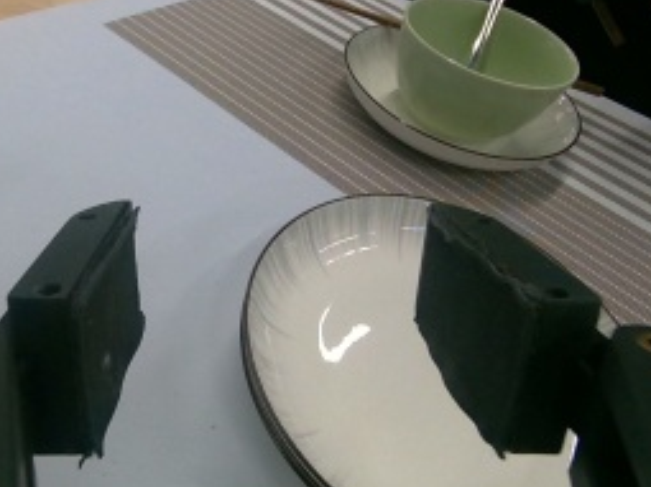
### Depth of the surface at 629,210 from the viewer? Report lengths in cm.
about 42.7cm

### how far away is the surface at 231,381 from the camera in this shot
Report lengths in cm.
about 24.7cm

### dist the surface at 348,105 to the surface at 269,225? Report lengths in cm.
about 15.3cm

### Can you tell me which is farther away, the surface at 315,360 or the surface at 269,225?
the surface at 269,225

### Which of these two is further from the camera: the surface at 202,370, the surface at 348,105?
the surface at 348,105

